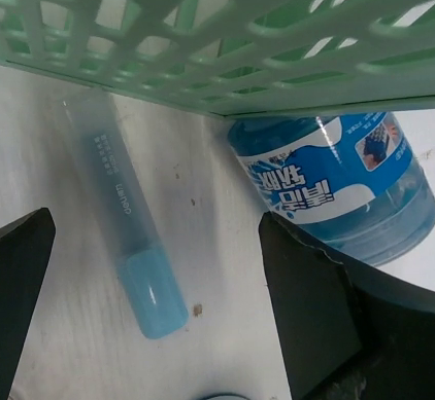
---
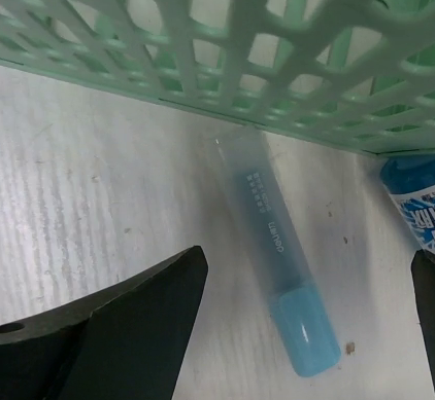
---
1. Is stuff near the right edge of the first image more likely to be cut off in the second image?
yes
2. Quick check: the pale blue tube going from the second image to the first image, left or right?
left
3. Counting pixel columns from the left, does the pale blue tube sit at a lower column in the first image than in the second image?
yes
